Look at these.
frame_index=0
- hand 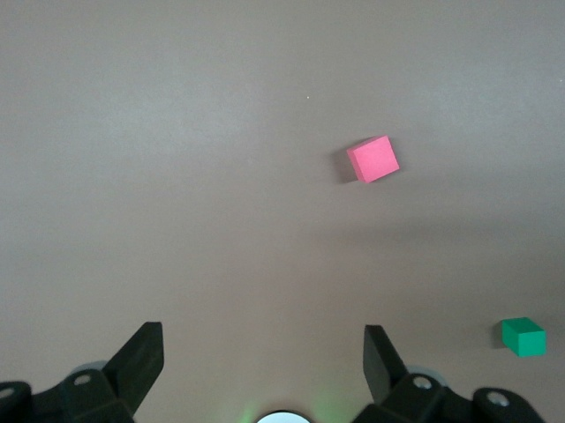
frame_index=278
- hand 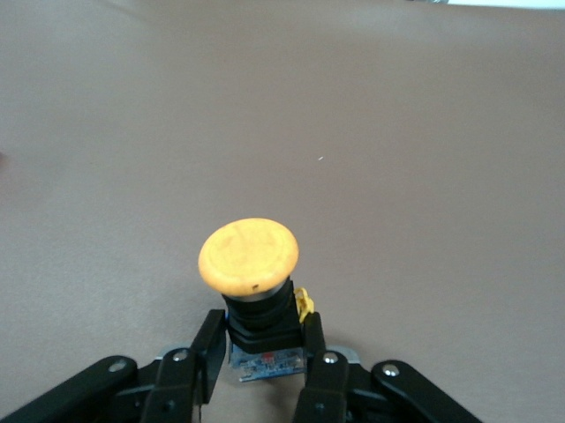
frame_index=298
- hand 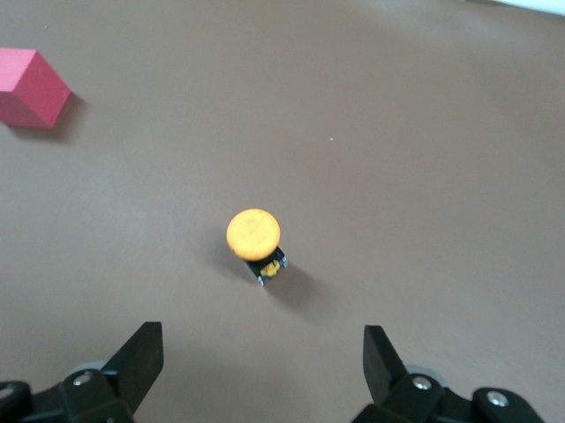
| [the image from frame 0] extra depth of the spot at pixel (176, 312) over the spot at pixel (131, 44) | 10 cm. |
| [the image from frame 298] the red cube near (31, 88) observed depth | 35 cm. |
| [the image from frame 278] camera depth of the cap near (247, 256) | 12 cm. |
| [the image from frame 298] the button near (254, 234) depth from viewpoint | 24 cm. |
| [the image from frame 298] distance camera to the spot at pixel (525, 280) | 28 cm. |
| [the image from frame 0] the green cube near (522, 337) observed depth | 62 cm. |
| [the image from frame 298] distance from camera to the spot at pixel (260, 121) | 37 cm. |
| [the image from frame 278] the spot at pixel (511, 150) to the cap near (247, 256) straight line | 24 cm. |
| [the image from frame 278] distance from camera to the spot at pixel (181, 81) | 36 cm. |
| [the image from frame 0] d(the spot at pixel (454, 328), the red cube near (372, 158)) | 39 cm. |
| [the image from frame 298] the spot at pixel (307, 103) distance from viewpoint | 38 cm. |
